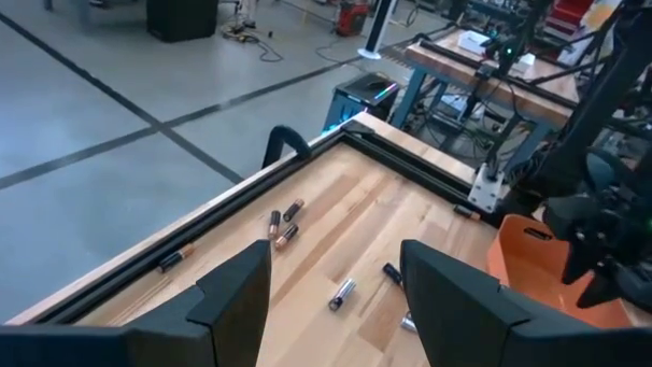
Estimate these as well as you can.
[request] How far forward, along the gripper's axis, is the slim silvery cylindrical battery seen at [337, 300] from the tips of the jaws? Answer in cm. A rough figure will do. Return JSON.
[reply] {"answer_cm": 27}
